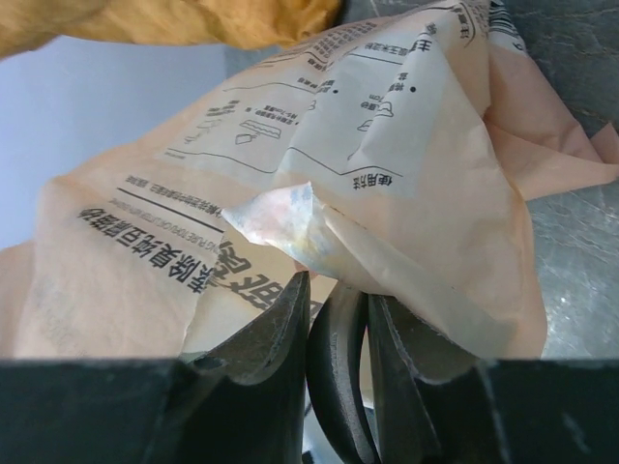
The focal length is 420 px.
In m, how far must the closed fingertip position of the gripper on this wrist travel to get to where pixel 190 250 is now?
0.06

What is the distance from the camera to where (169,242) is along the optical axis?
0.584ft

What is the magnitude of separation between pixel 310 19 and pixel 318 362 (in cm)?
29.1

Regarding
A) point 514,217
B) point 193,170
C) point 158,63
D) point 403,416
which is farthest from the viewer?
point 158,63

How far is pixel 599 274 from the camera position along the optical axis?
7.34 inches

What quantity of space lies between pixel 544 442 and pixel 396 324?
66mm

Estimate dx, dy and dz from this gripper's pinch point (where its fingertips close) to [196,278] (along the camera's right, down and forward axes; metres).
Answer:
(-0.054, 0.000, 0.015)

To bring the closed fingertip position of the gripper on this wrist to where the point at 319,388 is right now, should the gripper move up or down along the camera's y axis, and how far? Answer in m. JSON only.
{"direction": "down", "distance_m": 0.023}

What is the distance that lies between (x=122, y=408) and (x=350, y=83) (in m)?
0.15

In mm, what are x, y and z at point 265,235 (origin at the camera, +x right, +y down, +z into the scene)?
(-14, 1, 135)

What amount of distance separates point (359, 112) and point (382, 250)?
0.209 feet

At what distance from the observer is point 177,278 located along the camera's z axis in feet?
0.55

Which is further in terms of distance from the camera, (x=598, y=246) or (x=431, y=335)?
(x=598, y=246)

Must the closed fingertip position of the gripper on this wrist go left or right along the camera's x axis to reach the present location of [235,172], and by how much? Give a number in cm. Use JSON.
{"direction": "left", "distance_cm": 4.3}

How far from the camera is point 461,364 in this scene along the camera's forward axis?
6.9 centimetres

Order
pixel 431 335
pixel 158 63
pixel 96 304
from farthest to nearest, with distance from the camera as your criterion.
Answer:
pixel 158 63
pixel 96 304
pixel 431 335

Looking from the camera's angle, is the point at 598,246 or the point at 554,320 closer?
the point at 598,246

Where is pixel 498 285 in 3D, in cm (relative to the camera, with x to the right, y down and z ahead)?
(6.0, 1.7, 12.7)

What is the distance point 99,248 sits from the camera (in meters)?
0.19

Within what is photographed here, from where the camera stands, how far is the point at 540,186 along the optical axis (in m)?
0.18

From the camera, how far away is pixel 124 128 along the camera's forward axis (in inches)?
27.22

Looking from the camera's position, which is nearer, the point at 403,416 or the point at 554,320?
the point at 403,416

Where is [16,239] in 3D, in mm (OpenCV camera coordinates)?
(-480, 12, 725)

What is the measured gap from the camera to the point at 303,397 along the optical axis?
0.11 m

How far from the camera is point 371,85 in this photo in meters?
0.16

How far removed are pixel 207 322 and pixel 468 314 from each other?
9.2 cm

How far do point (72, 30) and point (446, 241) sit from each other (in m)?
0.42
